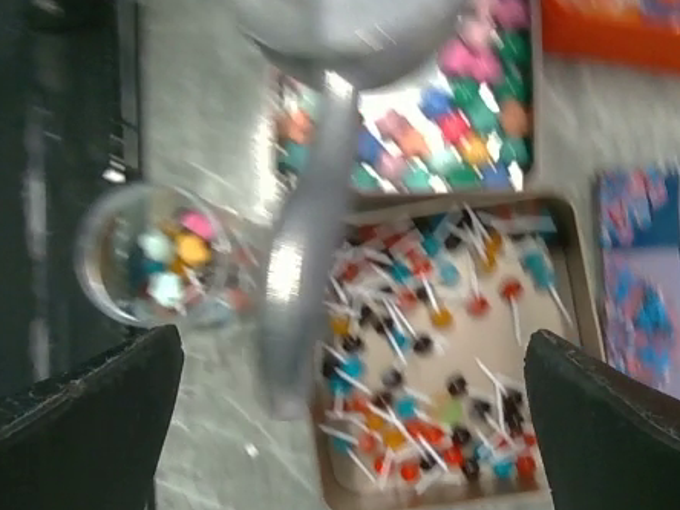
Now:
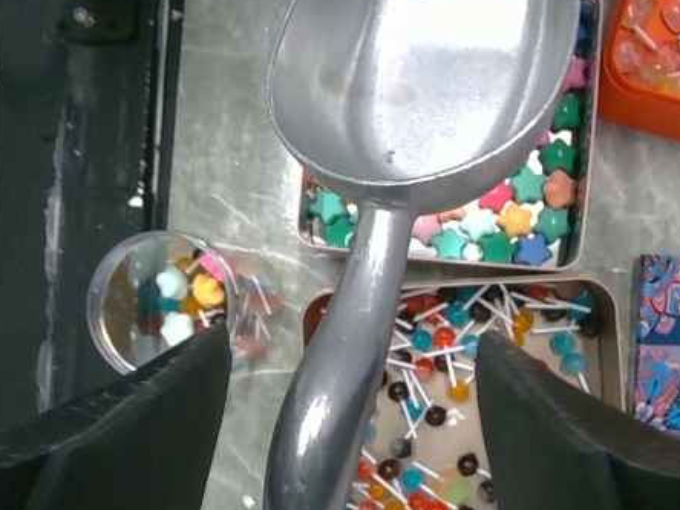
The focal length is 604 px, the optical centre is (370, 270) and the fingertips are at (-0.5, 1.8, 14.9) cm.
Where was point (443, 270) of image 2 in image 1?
[413, 201]
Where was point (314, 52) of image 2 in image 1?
out of view
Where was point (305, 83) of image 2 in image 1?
out of view
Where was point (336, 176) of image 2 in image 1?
[291, 52]
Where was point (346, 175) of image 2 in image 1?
[301, 48]
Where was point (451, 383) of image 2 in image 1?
[433, 311]
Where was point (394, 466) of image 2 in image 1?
[387, 396]
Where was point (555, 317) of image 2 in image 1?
[522, 237]
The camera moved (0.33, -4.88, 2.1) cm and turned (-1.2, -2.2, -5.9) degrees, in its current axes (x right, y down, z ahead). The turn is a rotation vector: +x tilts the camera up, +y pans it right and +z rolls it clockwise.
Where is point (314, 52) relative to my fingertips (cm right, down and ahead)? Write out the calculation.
Match in image 1: out of view, so can't triangulate
Depth by eye ≈ 17.6 cm
Right of the camera = (x − centre x) × depth / focal length = (314 − 370) × 17.6 / 604 = -1.6 cm
Down from the camera = (y − centre y) × depth / focal length = (52 − 270) × 17.6 / 604 = -6.4 cm
Offset = (right, down, depth) − fingertips = (-1.6, -6.4, 17.6) − (-0.5, 1.8, 14.9) = (-1.1, -8.2, 2.7) cm
Is that point where the fingertips would close? no
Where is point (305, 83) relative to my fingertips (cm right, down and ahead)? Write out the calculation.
Match in image 1: out of view, so can't triangulate
Depth by eye ≈ 17.3 cm
Right of the camera = (x − centre x) × depth / focal length = (305 − 370) × 17.3 / 604 = -1.9 cm
Down from the camera = (y − centre y) × depth / focal length = (83 − 270) × 17.3 / 604 = -5.4 cm
Offset = (right, down, depth) − fingertips = (-1.9, -5.4, 17.3) − (-0.5, 1.8, 14.9) = (-1.4, -7.2, 2.4) cm
Is that point where the fingertips would close? no
